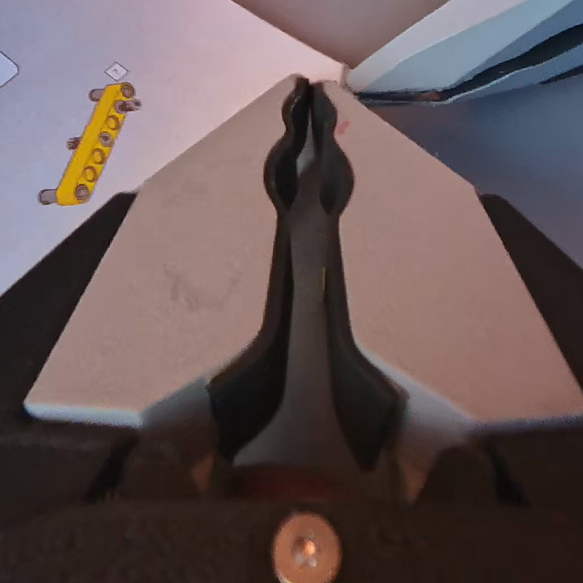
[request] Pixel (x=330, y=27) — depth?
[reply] 7.3 inches.
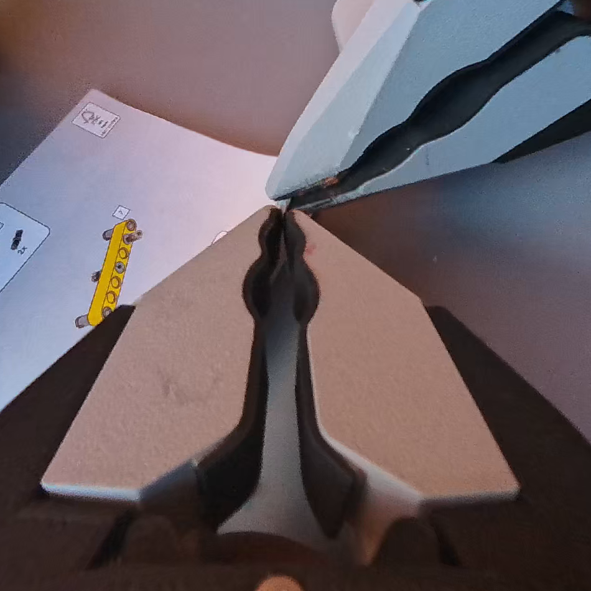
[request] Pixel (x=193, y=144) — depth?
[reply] 7.4 inches.
